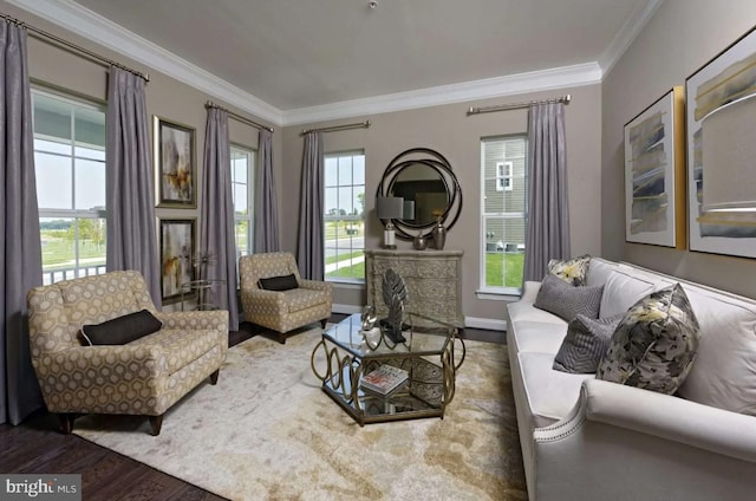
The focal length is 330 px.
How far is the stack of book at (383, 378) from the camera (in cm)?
228.3
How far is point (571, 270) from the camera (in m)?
2.92
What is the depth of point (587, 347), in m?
1.59
